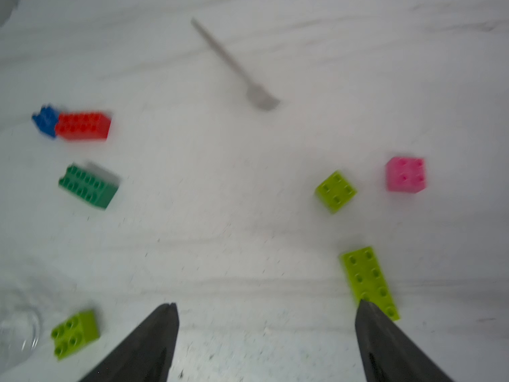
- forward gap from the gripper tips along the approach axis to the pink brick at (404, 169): 6 in
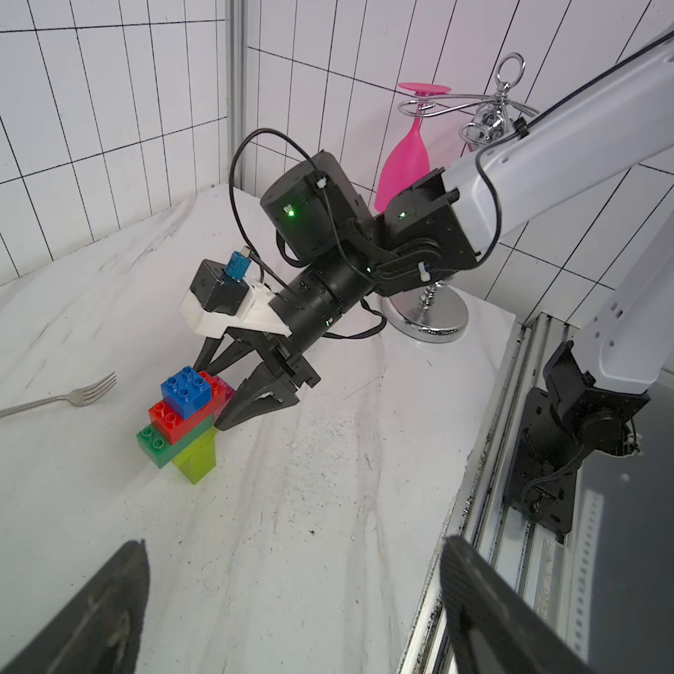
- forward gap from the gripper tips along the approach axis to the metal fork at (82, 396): 12 in
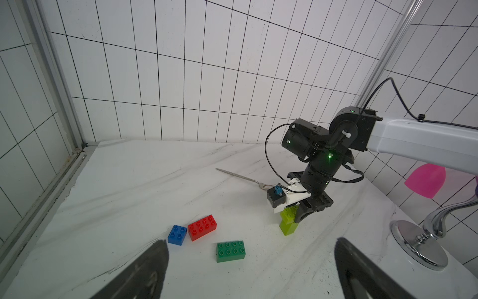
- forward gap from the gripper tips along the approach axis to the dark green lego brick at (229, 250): 7 in
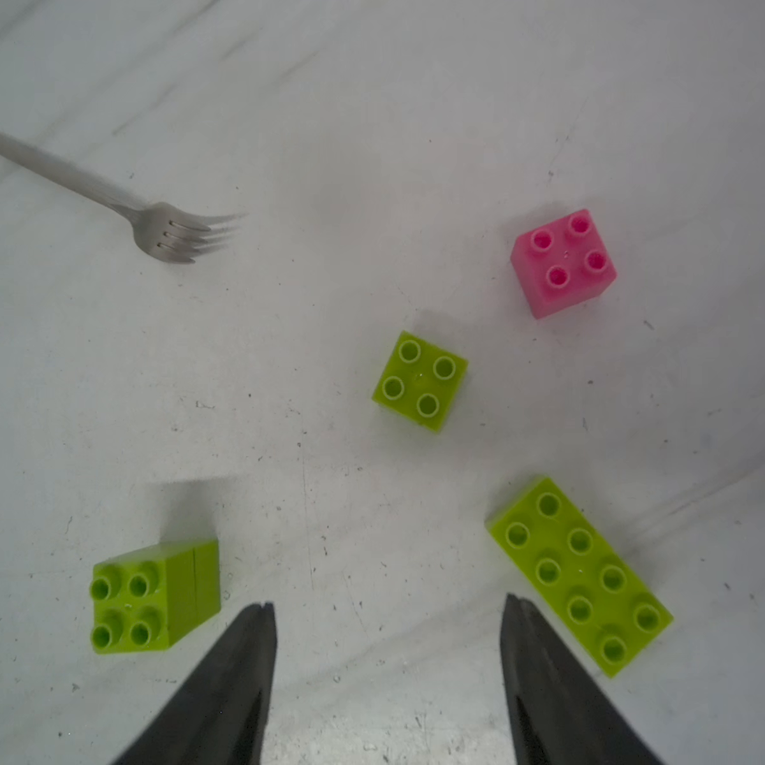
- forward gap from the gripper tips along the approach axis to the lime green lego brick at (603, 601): 2 in
